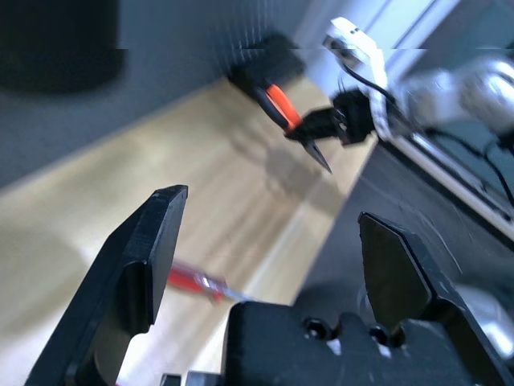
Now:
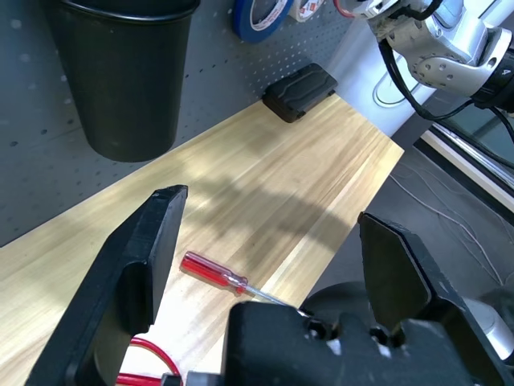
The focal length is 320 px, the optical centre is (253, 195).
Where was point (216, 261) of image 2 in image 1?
[186, 262]
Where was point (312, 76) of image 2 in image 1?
[280, 57]
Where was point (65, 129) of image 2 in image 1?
out of view
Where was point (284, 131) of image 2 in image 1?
[253, 113]
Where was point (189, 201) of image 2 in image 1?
[147, 191]
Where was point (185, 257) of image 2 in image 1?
hidden
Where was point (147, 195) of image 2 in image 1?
[93, 185]
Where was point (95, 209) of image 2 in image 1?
[22, 203]
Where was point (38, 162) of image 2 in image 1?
out of view
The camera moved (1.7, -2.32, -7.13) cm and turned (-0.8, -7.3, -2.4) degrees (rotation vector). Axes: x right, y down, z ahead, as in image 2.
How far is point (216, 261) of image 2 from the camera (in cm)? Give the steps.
In image 1: (186, 262)
Lens distortion: small
Corrected for the turn = (186, 262) rotated by (0.8, 7.3, 2.4) degrees = (225, 254)
Shift in x = 225 − 216 = 9 px, too small to triangulate
Depth ≈ 41.6 cm
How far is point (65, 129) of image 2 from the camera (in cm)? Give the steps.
In image 1: out of view, so can't triangulate
Depth ≈ 27.2 cm
